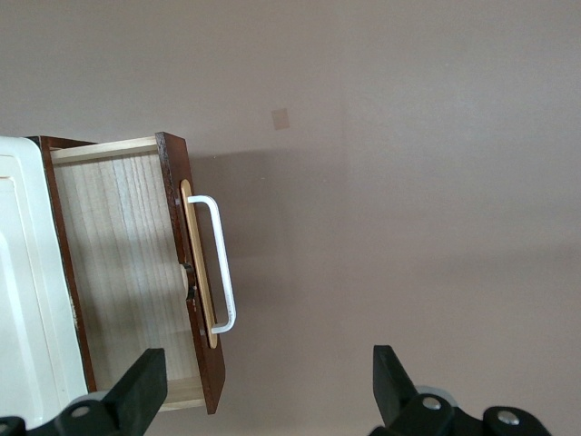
Question: From where this photo was taken, how far away is point [346, 257]?
Answer: 22.2 inches

Question: Quick sanity check: the handle @ [222, 263] more than 8 inches out from the camera? Return a boolean.
Answer: true

Question: Tell me the distance from the viewpoint to point [266, 228].
Answer: 22.0 inches

